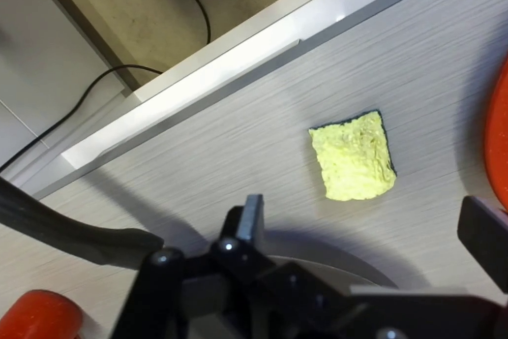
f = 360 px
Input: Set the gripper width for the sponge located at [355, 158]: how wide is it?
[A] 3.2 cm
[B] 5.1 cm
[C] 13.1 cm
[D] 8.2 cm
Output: B
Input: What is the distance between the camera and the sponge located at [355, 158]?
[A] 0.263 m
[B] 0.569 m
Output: A
